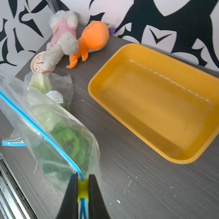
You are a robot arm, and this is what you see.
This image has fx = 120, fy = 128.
is the fluffy white plush at (62, 32) closer than 0.3 m to the camera
Reply YES or NO.
NO.

Which is further off, point (73, 186) or point (208, 54)? Reply in plain English.
point (208, 54)

Given point (67, 196) and point (207, 59), return the one farther from the camera. Reply in plain English.
Point (207, 59) lies farther out.

How far back from the lens is the small yellow slider at (83, 188)? Reply in plain English.
That's 0.082 m.

ok so point (201, 117) and point (143, 27), which one is further away from the camera in this shot
Reply in plain English.
Point (143, 27), by depth.

